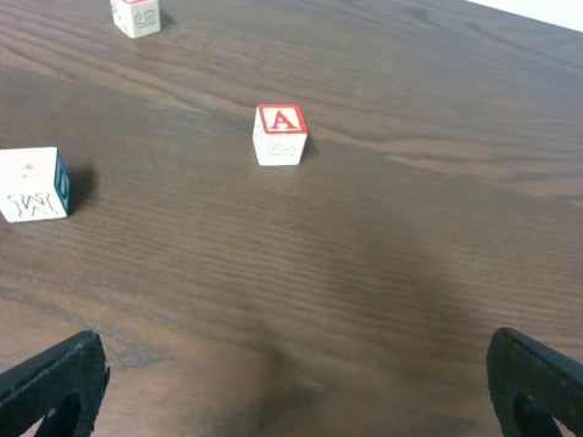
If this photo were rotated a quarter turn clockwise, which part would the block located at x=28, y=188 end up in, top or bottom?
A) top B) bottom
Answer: A) top
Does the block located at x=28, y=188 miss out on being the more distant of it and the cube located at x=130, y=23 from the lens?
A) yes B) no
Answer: A) yes
